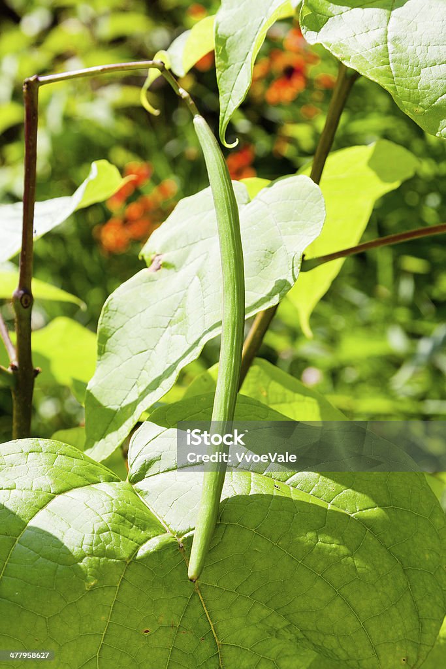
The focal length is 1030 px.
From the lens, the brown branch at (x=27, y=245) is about 0.721 m away.
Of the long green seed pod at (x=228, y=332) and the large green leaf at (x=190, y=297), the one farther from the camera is the large green leaf.
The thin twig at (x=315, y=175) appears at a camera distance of 0.771 m.
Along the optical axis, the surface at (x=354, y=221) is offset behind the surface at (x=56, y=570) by 0.357 m.
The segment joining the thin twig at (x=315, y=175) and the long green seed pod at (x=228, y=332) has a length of 0.264 m.
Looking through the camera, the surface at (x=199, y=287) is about 0.673 m away.
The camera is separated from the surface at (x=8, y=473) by 0.595 m.
